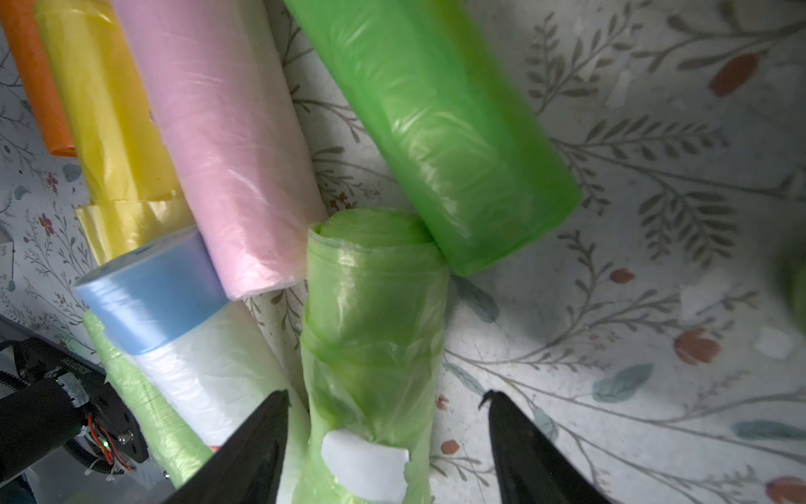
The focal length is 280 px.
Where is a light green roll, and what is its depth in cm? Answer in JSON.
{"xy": [375, 314], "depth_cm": 8.7}
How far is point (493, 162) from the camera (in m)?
0.070
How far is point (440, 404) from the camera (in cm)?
14.2
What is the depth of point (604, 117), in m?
0.092
